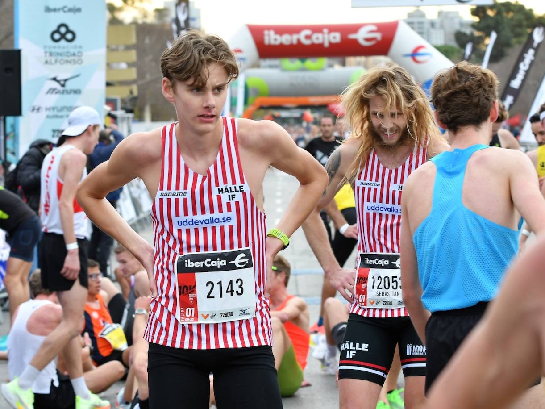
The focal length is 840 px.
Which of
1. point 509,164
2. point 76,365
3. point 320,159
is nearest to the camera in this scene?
point 509,164

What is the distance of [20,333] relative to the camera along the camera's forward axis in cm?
598

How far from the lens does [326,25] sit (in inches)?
708

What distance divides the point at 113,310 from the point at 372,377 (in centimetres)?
461

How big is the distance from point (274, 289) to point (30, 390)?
1863 millimetres

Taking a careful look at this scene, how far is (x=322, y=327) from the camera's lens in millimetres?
8184

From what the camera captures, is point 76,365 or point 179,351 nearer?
point 179,351

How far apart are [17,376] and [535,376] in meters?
5.35

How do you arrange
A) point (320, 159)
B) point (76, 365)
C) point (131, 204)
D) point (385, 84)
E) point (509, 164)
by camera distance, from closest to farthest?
point (509, 164)
point (385, 84)
point (76, 365)
point (320, 159)
point (131, 204)

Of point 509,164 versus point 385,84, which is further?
point 385,84

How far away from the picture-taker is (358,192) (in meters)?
4.06

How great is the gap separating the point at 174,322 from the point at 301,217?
729 millimetres

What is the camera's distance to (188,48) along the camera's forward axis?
3008mm

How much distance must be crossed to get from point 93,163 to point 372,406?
759 centimetres

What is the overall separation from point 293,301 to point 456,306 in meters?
3.38

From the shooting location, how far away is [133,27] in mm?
52590

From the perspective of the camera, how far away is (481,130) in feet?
10.1

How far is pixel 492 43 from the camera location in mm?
21900

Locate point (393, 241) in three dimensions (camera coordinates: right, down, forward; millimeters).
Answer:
(571, 176, 3971)

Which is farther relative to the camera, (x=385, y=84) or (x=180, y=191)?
(x=385, y=84)

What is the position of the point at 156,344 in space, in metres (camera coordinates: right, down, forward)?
(-0.42, 0.51, 3.07)

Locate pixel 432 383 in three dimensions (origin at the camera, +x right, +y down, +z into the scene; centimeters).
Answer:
(59, 66, 311)

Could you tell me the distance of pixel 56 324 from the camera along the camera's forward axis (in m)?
6.06
